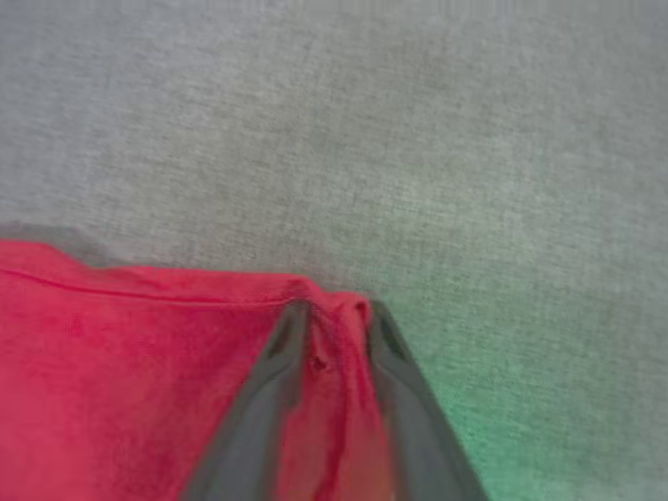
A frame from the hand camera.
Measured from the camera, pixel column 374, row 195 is 10.7 centimetres away.
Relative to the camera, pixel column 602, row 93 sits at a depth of 12.0 centimetres.
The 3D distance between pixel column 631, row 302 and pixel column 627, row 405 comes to 3.2 centimetres.
